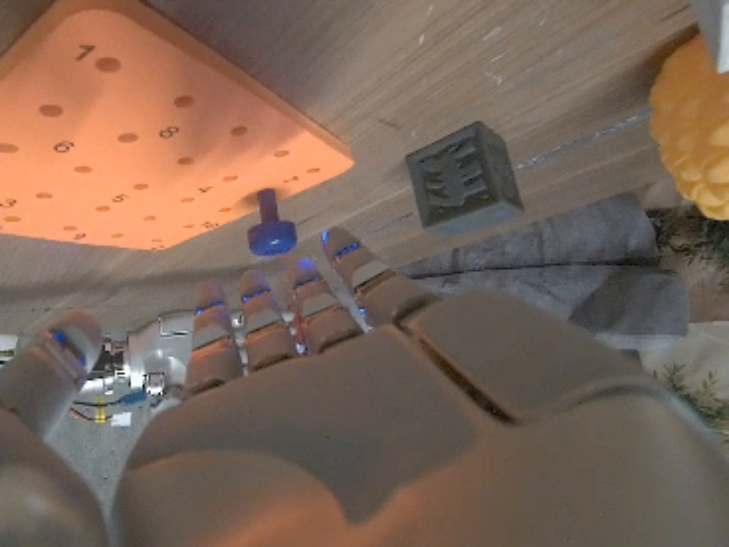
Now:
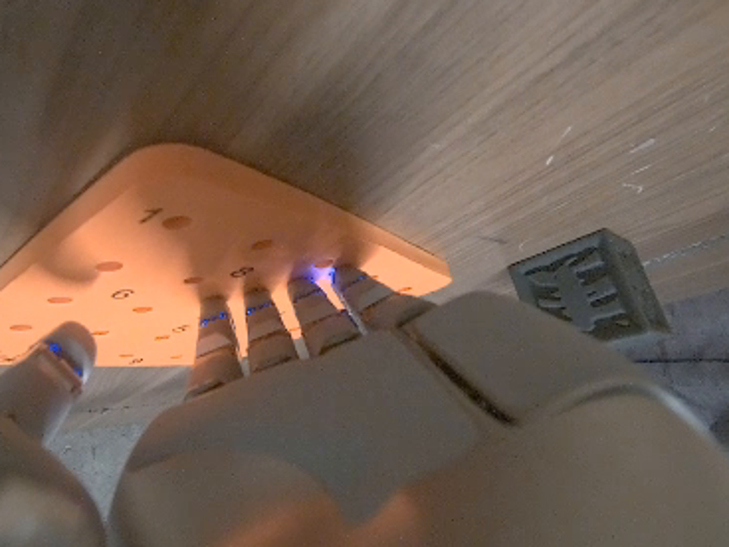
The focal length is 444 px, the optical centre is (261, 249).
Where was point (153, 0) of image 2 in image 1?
out of view
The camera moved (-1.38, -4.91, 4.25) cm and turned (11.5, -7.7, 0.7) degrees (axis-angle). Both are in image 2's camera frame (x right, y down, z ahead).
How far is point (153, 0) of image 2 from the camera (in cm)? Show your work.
In image 1: out of view, so can't triangulate
Estimated depth ≈ 6.2 cm
